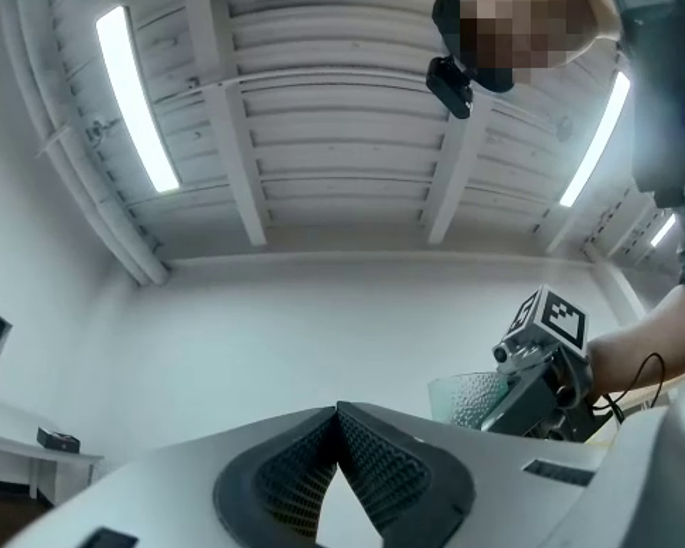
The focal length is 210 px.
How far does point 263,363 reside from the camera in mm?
1440

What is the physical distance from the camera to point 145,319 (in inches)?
65.47

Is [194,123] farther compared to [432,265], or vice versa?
[432,265]

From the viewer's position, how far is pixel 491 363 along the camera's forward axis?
1.357m

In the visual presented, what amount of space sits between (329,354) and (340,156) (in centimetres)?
150.9

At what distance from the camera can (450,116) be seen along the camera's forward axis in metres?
1.288

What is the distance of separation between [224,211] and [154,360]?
1488mm

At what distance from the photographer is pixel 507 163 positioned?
1535 mm

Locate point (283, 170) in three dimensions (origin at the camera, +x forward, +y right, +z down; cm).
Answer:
(162.3, -47.0, -84.0)

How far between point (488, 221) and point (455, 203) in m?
0.764

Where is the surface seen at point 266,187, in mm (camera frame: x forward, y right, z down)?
(1718, -640, -743)

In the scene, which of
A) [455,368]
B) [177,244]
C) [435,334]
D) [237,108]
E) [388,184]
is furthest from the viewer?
[177,244]

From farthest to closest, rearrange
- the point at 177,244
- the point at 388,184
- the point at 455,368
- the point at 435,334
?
1. the point at 177,244
2. the point at 388,184
3. the point at 435,334
4. the point at 455,368

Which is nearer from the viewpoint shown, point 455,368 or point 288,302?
point 455,368

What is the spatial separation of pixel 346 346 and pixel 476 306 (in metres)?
1.196

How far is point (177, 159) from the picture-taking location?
141.2cm

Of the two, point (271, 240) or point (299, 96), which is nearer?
point (299, 96)

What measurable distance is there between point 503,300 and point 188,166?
9.870 feet

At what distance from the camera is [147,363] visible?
1.391 m

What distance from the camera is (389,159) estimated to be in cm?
159.2

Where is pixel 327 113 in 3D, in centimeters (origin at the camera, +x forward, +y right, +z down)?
(133.1, -10.3, -113.0)

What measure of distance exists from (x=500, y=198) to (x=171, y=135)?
2.943 m

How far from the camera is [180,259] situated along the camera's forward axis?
187.3 centimetres
